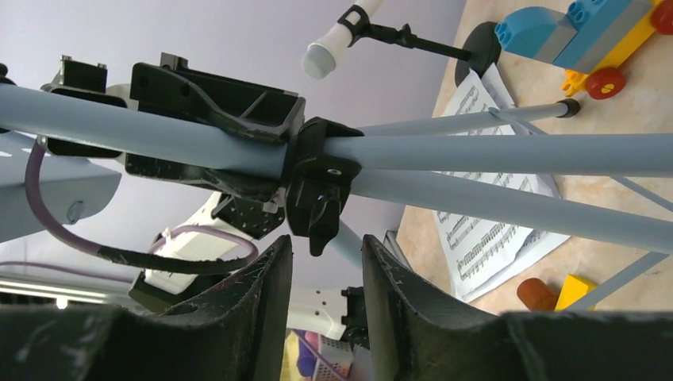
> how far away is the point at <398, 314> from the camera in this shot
~0.070m
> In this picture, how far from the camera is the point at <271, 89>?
~0.210m
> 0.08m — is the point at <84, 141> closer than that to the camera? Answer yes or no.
no
